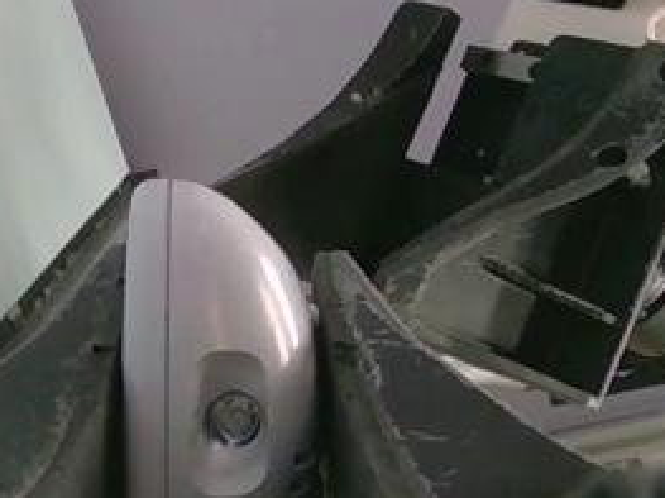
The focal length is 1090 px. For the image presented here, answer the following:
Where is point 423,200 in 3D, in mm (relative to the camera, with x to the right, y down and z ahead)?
(28, -16, 354)

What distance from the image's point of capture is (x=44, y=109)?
0.660 meters

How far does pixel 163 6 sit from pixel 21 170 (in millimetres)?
231

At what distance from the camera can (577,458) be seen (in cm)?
8.3

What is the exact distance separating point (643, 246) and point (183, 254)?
0.215 metres

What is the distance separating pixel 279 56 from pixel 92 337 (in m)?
0.702

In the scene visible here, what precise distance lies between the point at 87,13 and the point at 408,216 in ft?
1.663

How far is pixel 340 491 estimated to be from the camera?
101 millimetres

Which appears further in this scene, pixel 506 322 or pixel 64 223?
pixel 64 223

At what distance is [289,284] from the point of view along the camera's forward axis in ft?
0.365

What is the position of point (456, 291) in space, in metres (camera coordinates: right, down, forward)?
(0.030, 0.010, 0.272)

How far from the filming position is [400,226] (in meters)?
0.358

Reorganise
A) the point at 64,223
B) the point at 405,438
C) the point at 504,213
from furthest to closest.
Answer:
the point at 64,223 > the point at 504,213 > the point at 405,438

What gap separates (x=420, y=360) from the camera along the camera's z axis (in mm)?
107

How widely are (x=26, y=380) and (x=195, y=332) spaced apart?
0.016m

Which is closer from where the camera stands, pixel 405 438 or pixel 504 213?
pixel 405 438

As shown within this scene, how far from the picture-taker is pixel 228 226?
109 millimetres

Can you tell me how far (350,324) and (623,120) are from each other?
0.660 feet

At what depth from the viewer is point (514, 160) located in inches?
13.21

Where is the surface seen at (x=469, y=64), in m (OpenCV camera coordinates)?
(0.045, -0.062, 0.364)

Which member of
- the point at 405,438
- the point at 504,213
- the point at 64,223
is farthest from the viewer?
the point at 64,223

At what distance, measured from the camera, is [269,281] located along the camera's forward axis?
0.108m

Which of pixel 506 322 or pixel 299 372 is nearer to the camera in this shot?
pixel 299 372
